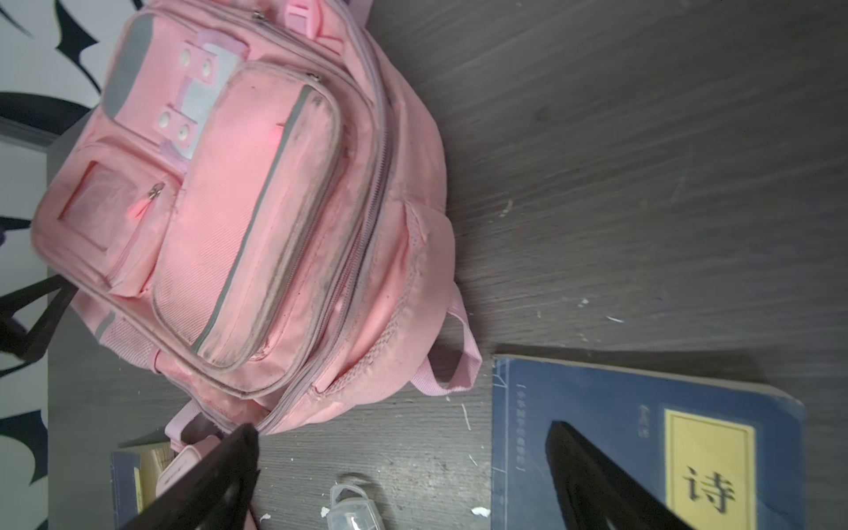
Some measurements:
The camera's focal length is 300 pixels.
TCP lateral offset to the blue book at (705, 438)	14.5 centimeters right
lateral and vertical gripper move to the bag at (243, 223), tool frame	10.4 centimeters left / 2.4 centimeters up
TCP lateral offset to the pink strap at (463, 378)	4.0 centimeters right
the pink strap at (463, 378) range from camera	20.1 centimeters
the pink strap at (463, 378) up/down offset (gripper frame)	6.6 centimeters down
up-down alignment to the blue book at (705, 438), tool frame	4.6 centimeters down
